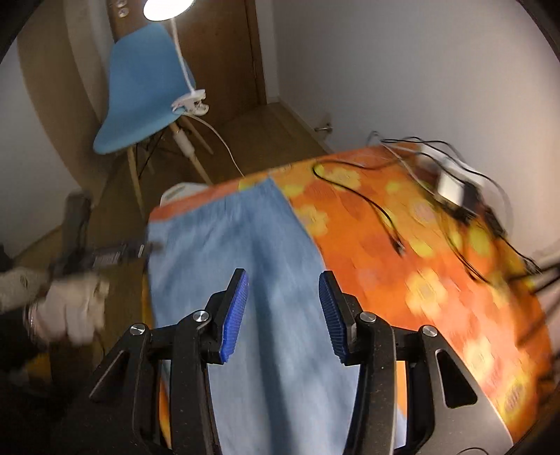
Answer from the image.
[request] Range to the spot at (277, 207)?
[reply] 31.6 cm.
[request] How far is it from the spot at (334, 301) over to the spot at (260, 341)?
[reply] 15.0 cm.
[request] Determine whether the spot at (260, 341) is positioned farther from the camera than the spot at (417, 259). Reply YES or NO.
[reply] NO.
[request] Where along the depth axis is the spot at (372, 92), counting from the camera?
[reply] 48.8 cm.
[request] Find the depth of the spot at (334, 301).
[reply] 8.7 cm.
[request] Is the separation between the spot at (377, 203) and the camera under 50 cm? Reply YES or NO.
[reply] YES.
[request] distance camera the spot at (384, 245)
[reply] 27.5 cm.
